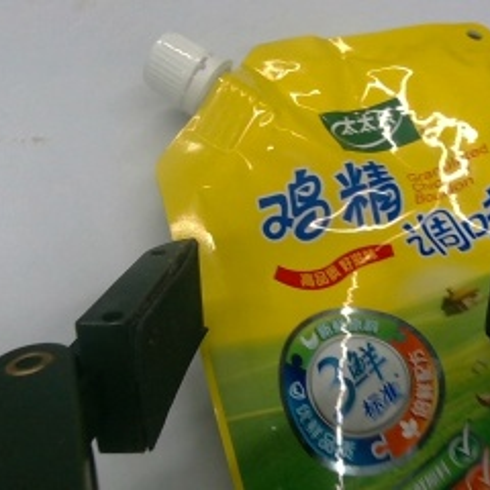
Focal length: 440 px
Find the true width of the white cap.
A. 35 mm
B. 22 mm
Answer:
B
